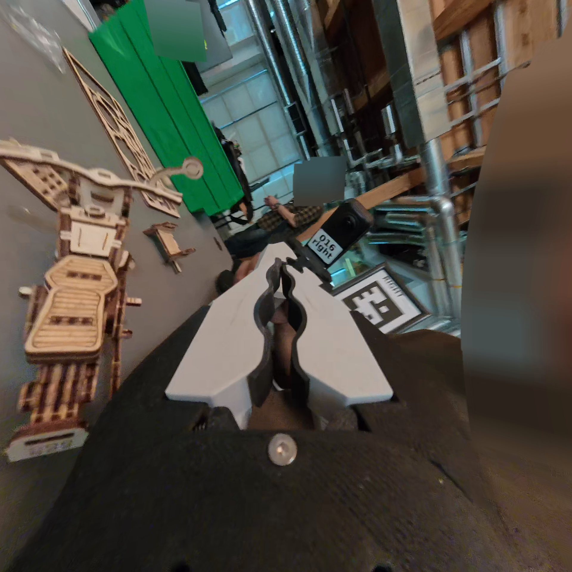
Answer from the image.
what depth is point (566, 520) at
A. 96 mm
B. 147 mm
B. 147 mm

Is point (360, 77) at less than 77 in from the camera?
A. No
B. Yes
A. No

